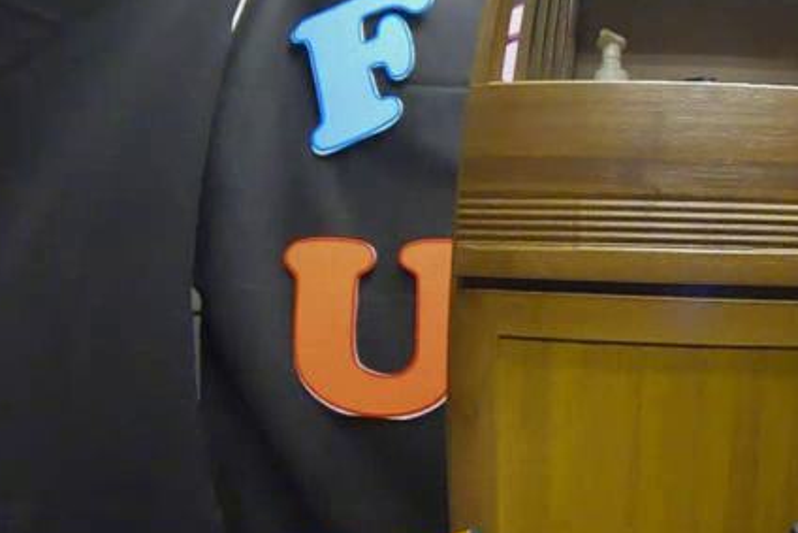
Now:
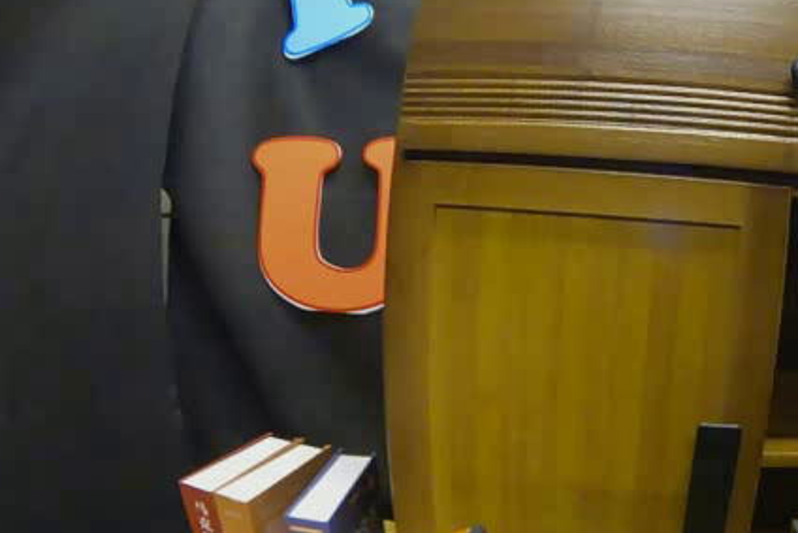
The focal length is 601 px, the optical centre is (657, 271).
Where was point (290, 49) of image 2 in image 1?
[318, 144]
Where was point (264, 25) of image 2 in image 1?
[290, 117]
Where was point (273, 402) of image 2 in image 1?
[316, 506]
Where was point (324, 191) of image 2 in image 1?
[360, 294]
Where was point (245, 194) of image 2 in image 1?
[279, 296]
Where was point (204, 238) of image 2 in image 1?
[239, 340]
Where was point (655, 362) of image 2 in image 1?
[738, 489]
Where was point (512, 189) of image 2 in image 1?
[582, 318]
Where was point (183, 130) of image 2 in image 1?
[212, 224]
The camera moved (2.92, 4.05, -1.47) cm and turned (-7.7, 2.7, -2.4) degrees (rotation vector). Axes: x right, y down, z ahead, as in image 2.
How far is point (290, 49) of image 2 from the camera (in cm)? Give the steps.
Same point in image 1: (318, 144)
Lens distortion: too large to triangulate
Estimated depth ≈ 73.4 cm
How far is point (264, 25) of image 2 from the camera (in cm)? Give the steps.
Same point in image 1: (290, 117)
Lens distortion: too large to triangulate
Estimated depth ≈ 71.5 cm
